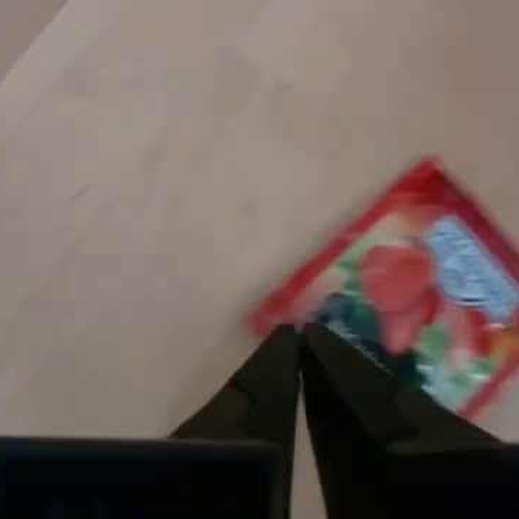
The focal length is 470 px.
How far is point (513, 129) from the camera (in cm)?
14.5
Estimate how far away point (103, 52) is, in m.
0.134
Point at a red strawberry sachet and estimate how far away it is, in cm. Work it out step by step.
Position in the image: (420, 286)
Endpoints: (338, 238), (489, 397)
Span in pixels = √((489 − 338)² + (397 − 238)²) = 219 px
Physical span ≈ 6.1 cm
Distance = focal length × physical span / span in pixels = 470 × 6.1 / 219 = 13.1 cm
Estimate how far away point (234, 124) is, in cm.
13.5
